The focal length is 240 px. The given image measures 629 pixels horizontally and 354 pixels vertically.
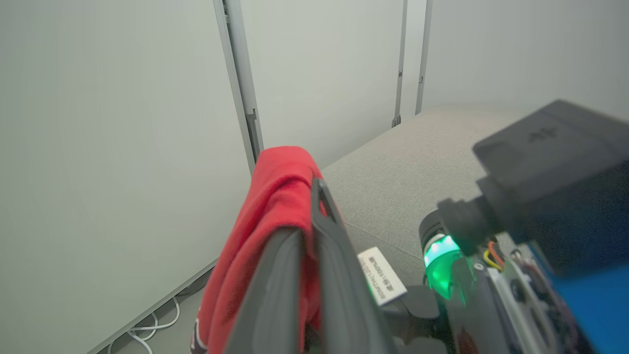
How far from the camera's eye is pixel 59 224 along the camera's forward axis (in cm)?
44.7

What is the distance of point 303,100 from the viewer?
890 mm

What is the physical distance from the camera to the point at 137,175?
539 millimetres

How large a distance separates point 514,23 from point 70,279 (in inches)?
66.57

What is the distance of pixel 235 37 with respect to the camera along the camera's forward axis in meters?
0.64

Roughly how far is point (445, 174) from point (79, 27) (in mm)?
786

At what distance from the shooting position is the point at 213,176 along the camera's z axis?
0.69m

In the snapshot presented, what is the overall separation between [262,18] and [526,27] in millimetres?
1084

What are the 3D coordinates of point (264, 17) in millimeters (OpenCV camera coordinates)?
(-145, -438, 679)

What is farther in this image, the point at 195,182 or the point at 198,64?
the point at 195,182

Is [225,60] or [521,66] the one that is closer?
[225,60]

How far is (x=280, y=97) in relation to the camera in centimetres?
80.6

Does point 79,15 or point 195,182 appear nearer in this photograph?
point 79,15

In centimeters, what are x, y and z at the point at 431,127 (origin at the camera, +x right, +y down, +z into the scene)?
(40.3, -14.7, 82.6)

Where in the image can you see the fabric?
(275,207)

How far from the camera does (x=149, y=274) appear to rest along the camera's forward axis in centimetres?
61.0

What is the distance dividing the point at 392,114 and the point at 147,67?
1.31m

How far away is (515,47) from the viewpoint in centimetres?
100.9
